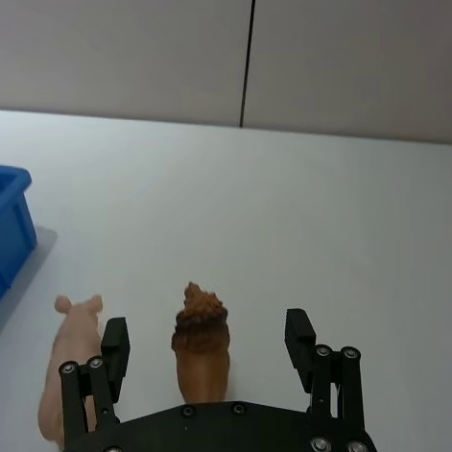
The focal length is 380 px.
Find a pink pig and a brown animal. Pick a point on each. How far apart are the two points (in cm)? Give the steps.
Pink pig: pixel (77, 343), depth ≈ 21.3 cm
Brown animal: pixel (201, 338), depth ≈ 20.2 cm
Gap in the image plane ≈ 7.0 cm
Depth gap = 21.3 − 20.2 = 1.1 cm
Distance = √(gap in the image plane² + depth gap²) = √(7.0² + 1.1²) = 7.1 cm
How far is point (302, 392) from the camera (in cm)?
25.2
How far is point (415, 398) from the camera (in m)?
0.249
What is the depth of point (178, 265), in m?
0.336
